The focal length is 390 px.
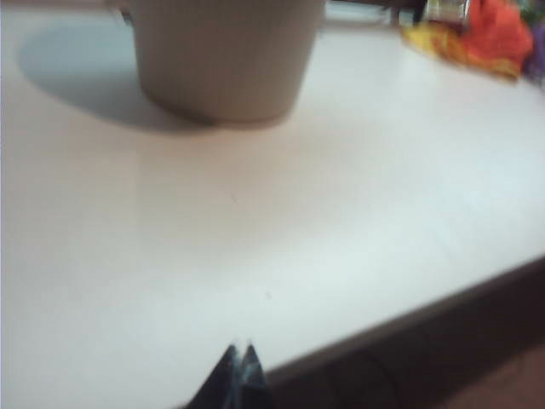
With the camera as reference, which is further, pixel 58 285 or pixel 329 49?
pixel 329 49

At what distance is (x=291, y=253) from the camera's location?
0.945 ft

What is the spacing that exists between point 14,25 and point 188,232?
0.423 m

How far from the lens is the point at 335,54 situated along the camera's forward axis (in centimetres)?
68.2

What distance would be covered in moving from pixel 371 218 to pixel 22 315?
26.1 cm

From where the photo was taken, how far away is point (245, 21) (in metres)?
0.341

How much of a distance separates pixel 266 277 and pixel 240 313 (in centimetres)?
3.6

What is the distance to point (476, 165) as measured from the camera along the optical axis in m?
0.463

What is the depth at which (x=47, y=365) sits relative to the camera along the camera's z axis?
0.636ft

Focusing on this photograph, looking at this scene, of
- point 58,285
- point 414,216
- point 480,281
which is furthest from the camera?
point 414,216

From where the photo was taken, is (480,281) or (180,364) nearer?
(180,364)

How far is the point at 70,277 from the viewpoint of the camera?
0.771ft

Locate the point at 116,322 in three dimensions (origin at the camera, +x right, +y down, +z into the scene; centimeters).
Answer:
(-9.2, 6.6, 21.9)

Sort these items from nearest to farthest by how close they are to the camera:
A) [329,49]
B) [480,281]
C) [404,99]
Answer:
[480,281], [404,99], [329,49]

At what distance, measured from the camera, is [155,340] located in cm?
21.5

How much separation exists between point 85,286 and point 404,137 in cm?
39.4

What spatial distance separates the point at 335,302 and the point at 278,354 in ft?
0.188

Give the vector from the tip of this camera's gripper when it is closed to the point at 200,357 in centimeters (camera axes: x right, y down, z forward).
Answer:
(-3.4, 4.6, 11.8)

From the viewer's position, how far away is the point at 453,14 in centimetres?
84.2

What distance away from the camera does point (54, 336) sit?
20.6 centimetres

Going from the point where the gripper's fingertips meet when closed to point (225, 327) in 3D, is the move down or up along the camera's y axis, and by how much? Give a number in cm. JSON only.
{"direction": "down", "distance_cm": 3.5}

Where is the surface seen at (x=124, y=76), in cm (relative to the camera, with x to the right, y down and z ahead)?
(-17.9, -14.9, 44.9)

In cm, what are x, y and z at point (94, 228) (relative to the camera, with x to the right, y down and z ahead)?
(-12.8, 1.6, 26.7)

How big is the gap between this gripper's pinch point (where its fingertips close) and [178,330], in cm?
14.1

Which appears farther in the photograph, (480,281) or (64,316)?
(480,281)

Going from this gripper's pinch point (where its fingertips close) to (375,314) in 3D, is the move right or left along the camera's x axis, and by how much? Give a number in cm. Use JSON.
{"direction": "right", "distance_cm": 7.4}

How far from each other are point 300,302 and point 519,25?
86.9 cm
